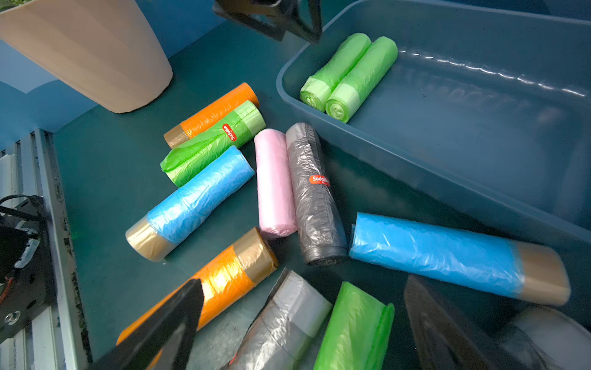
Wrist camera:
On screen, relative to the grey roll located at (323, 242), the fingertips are lower.
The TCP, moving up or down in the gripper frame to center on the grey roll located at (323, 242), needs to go 0.045 metres down.
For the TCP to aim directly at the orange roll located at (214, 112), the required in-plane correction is 0.132 metres left and 0.028 metres up.
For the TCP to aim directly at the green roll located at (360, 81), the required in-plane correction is 0.084 metres right and 0.070 metres up.
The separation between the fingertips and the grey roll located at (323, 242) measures 0.096 metres.
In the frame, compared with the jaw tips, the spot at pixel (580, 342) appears lower.
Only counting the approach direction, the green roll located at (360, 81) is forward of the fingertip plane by 0.251 metres.
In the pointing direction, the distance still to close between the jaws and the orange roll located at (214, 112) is 0.268 metres.
